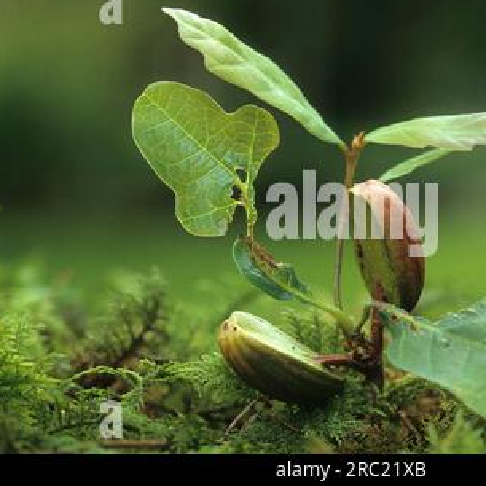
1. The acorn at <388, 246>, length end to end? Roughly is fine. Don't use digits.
Three centimetres
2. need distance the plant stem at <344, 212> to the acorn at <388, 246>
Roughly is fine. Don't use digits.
One centimetre
